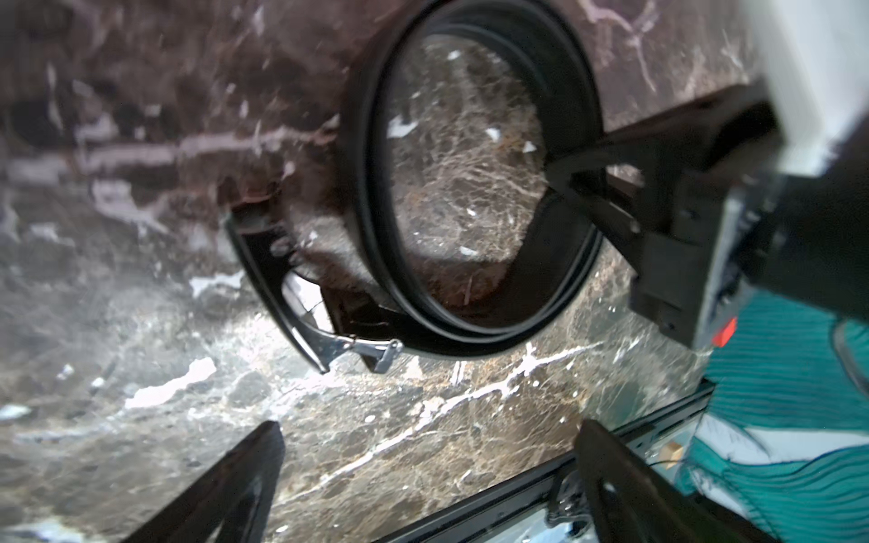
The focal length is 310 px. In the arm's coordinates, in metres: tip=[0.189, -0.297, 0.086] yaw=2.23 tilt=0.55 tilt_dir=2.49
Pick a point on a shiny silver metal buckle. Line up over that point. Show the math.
Shiny silver metal buckle: at (347, 347)
Spot straight below the gripper: (382, 369)
Gap right in the image ~ -0.013 m
Gap up in the image ~ 0.015 m
Image right, in the arm's axes = (cos(yaw), sin(yaw)) = (cos(2.23), sin(2.23)) = (-0.612, 0.790)
Image up, in the arm's axes = (-sin(yaw), cos(yaw)) = (-0.790, -0.612)
Move = gap right * image right + gap up * image up = -0.013 * (-0.612, 0.790) + 0.015 * (-0.790, -0.612) = (-0.004, -0.019) m
New position = tip + move = (0.189, -0.297) + (-0.004, -0.019) = (0.185, -0.316) m
Distance to move = sqrt((-0.004)**2 + (-0.019)**2) = 0.019 m
Lined up before moving (within 0.02 m)? 0.019 < 0.02, so yes
